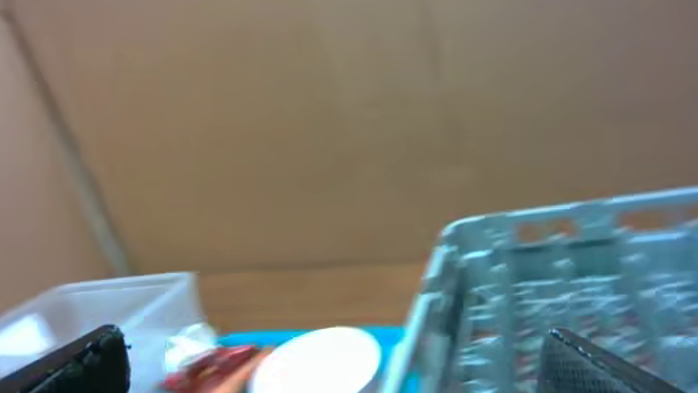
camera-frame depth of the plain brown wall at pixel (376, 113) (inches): 25.7
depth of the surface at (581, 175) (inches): 22.7
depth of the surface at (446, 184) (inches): 25.4
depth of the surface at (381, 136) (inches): 26.0
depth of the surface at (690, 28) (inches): 19.3
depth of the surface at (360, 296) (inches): 24.4
